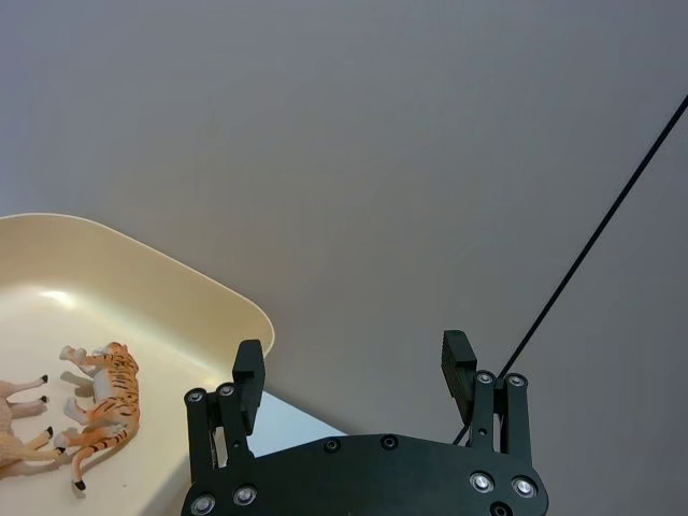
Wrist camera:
Which one is more in the foreground, the spot at pixel (498, 197) or the spot at pixel (301, 417)? Format: JSON Answer: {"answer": "spot at pixel (498, 197)"}
what depth is the spot at pixel (342, 468) at
Answer in inches. Format: JSON Answer: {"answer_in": 4.2}
So how far away from us is the spot at pixel (289, 27) in this picture (inches)? Format: JSON Answer: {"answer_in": 11.3}
Compute the depth of the spot at pixel (527, 368) in camera coordinates. Answer in inches. Format: JSON Answer: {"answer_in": 12.5}
I want to know how far the spot at pixel (251, 25) is from the camera. Answer in inches. Format: JSON Answer: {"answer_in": 11.6}
